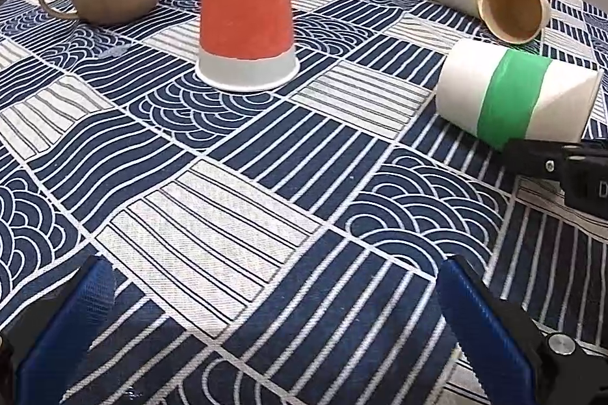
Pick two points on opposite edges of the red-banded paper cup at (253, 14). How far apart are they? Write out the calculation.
Physical span ≈ 5.9 cm
Endpoints: (199, 14), (292, 14)
Span in the image = 292 - 199 = 93 px
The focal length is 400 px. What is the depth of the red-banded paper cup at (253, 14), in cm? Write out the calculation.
Distance from the camera = focal length · physical span / span in the image = 400 · 5.9 / 93 = 25.4 cm
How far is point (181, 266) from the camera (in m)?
0.16
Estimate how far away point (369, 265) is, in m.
0.16
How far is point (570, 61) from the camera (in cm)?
34.0
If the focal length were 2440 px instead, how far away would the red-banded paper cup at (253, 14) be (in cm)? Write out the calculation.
Distance from the camera = focal length · physical span / span in the image = 2440 · 5.9 / 93 = 154.8 cm
